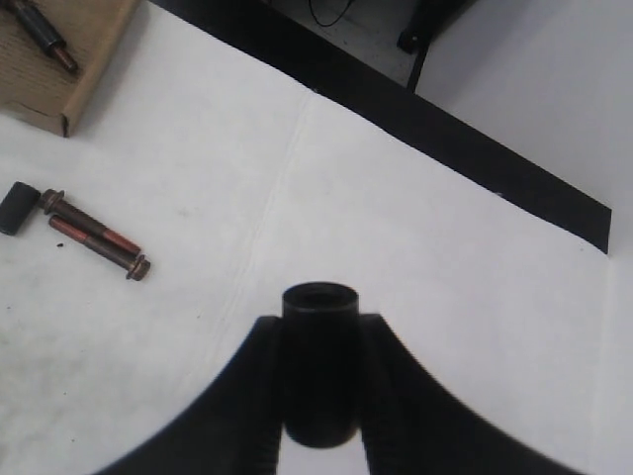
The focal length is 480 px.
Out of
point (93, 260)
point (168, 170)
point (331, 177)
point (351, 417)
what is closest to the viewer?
point (351, 417)

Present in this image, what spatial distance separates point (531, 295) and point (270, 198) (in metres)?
0.29

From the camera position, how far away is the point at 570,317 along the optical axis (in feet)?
1.67

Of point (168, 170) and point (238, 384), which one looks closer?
point (238, 384)

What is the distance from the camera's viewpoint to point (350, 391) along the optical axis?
0.366 feet

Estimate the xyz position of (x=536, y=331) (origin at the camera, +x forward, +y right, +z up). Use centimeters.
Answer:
(48.8, 21.9, -11.6)

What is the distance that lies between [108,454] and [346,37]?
1.26 meters

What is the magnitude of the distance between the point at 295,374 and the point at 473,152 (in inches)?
17.83

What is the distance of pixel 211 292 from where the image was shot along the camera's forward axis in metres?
0.38

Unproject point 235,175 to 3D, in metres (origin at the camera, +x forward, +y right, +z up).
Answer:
(0.407, -0.068, 0.033)

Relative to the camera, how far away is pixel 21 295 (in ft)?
1.08

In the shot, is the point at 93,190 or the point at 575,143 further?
the point at 575,143

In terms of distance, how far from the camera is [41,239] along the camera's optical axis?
341mm

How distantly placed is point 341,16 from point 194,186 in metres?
1.15

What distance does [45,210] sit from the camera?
33.5cm

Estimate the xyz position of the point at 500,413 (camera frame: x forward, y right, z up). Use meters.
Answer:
(0.448, 0.169, -0.182)

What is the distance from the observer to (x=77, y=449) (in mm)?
319

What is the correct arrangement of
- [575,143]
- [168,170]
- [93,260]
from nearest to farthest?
[93,260]
[168,170]
[575,143]

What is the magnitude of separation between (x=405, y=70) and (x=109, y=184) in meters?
1.21

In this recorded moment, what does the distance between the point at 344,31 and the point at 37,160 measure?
1.17 metres

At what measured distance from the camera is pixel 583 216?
0.56 m

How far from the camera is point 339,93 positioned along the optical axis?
469 millimetres

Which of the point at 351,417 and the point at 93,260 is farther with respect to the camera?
the point at 93,260
